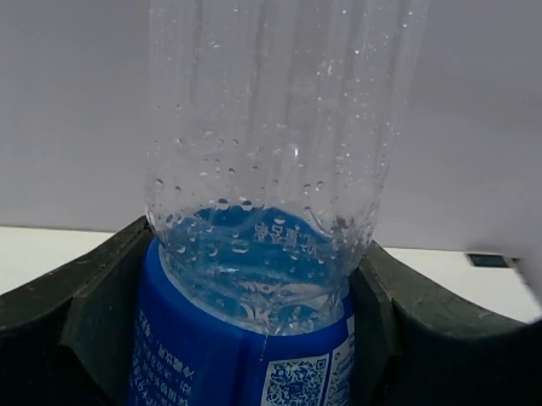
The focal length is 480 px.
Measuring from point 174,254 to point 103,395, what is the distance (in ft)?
0.108

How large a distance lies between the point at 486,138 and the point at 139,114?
530mm

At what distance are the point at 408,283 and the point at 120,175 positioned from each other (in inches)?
23.41

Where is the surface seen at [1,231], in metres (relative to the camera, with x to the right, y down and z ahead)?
(-0.374, 0.039, 0.652)

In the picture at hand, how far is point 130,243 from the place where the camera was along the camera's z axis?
11.9cm

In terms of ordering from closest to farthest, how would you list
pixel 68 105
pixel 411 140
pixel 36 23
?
pixel 36 23, pixel 68 105, pixel 411 140

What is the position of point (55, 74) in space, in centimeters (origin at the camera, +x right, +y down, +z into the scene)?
(-23.9, -14.2, 51.2)

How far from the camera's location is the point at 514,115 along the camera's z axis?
723mm

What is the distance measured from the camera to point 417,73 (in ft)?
2.039

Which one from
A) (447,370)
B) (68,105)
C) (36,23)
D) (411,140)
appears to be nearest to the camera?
(447,370)

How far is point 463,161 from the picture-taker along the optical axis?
2.541 ft

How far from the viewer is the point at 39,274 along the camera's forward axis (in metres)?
0.630

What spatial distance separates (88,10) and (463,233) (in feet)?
2.542

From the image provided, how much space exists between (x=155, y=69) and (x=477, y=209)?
2.116ft

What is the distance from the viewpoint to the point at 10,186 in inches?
24.05

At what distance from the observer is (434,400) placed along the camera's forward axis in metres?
0.067

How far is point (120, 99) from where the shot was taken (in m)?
0.554

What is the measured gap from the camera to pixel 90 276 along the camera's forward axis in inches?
3.76

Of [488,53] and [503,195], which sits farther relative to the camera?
[503,195]

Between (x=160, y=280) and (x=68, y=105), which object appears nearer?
(x=160, y=280)

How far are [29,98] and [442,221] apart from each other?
27.92 inches

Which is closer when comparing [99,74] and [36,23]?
[36,23]

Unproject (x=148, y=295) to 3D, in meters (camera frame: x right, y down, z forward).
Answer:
(-0.028, 0.021, 0.108)
